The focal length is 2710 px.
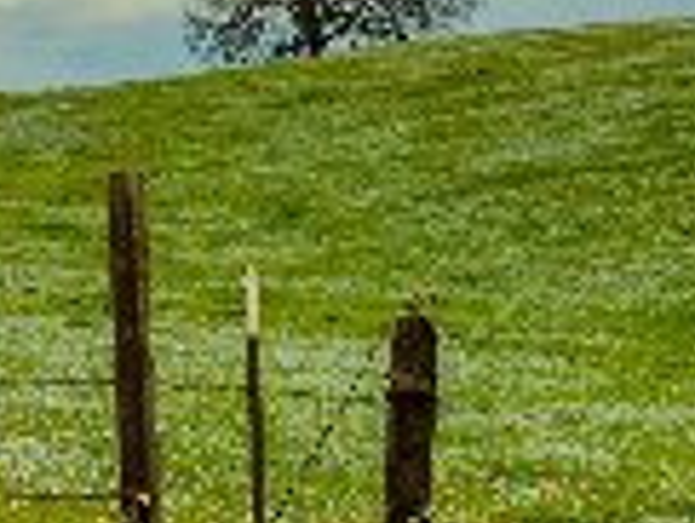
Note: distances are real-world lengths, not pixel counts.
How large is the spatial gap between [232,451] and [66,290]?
25.3 meters

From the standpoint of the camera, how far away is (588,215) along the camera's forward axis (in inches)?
3081

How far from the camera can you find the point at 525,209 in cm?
7993

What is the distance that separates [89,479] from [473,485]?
5.60 metres

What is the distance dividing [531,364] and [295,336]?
556 centimetres

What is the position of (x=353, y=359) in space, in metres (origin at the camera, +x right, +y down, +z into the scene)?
(0.08, 1.85, 52.23)

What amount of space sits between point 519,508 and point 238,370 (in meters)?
17.0

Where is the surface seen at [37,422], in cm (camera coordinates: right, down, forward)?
(-455, 238, 4002)

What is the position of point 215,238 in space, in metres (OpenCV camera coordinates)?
(-3.71, -0.65, 77.19)

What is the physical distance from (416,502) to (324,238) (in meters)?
59.7

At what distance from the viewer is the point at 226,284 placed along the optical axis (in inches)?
2660

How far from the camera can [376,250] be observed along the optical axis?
74.5 meters

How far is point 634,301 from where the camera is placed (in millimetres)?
65729

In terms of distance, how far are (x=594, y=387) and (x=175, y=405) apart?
10262mm

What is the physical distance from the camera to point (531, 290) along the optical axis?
67.8 meters

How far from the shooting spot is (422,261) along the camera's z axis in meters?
72.7

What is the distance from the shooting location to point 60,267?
69.0 meters

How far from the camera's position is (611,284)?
68.3 metres
